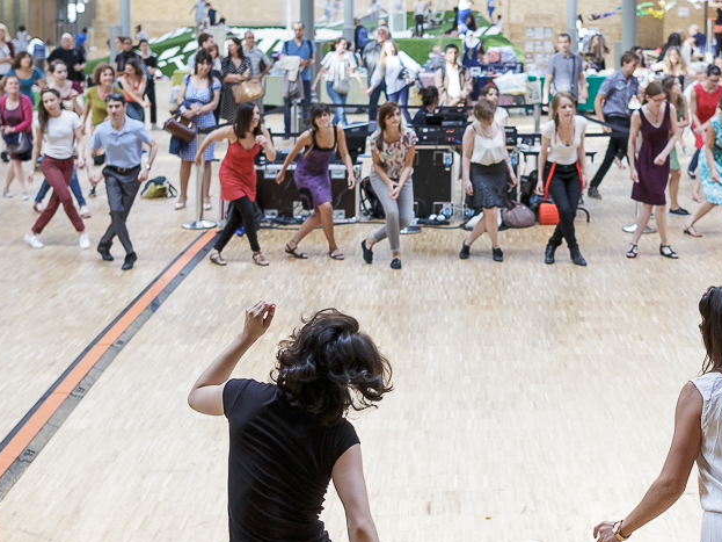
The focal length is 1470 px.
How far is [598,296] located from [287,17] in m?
29.5

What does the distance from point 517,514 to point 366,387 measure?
128 inches

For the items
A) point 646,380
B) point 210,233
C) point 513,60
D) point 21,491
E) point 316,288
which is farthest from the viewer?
point 513,60

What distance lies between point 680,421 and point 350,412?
4586 millimetres

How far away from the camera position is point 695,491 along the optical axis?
6911 mm

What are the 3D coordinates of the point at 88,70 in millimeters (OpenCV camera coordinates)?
(-5449, -4031, 30844)

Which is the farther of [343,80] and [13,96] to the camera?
[343,80]

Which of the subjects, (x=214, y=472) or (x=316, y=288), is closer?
(x=214, y=472)

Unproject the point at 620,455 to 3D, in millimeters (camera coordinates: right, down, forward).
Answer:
(1325, 942, 7410)

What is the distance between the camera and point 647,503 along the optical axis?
3779mm

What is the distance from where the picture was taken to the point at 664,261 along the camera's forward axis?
1313 cm

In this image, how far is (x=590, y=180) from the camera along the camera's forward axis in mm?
18594

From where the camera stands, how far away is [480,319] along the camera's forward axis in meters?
10.8

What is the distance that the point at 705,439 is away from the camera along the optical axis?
371 centimetres

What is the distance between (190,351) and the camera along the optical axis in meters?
9.92

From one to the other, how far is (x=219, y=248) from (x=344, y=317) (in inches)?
374

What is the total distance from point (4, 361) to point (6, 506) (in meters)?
2.90

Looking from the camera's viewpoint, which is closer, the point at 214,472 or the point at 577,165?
the point at 214,472

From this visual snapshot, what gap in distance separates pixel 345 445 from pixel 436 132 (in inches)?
482

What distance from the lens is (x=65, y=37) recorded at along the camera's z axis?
28108 mm

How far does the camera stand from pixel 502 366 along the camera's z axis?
30.8ft

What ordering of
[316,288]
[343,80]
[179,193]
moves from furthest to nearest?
[343,80] > [179,193] > [316,288]

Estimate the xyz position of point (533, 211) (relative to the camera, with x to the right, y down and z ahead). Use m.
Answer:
(1.77, -0.61, 15.06)
